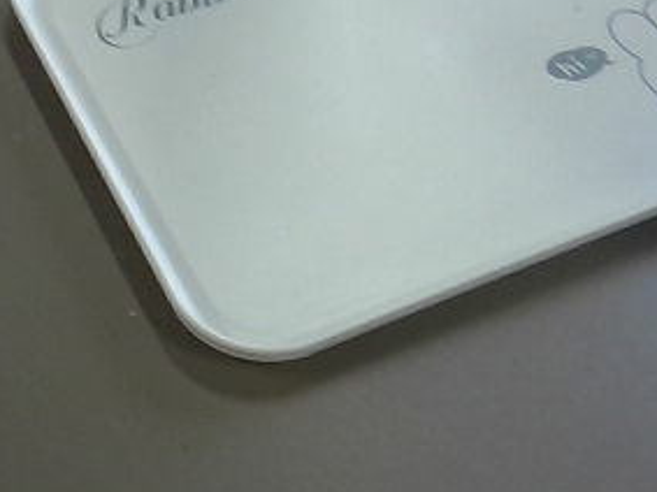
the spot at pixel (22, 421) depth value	33.2 cm
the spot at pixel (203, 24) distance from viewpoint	44.7 cm
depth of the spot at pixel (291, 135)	41.7 cm
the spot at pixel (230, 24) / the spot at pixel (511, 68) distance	11.6 cm
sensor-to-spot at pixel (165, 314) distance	36.3 cm
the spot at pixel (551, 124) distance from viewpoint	43.7 cm
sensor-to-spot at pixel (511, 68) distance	45.4 cm
